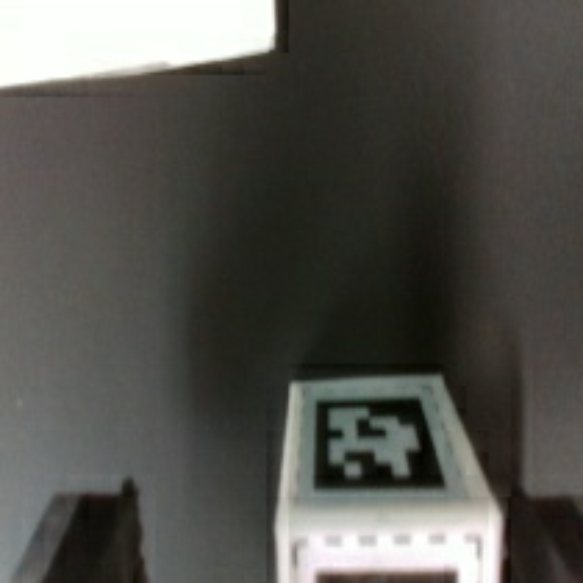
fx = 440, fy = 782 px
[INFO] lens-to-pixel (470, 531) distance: 6.0 centimeters
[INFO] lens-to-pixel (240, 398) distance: 9.2 centimeters
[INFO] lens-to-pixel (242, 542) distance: 9.6 centimeters
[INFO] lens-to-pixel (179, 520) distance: 9.6 centimeters
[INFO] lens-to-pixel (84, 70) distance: 8.4 centimeters
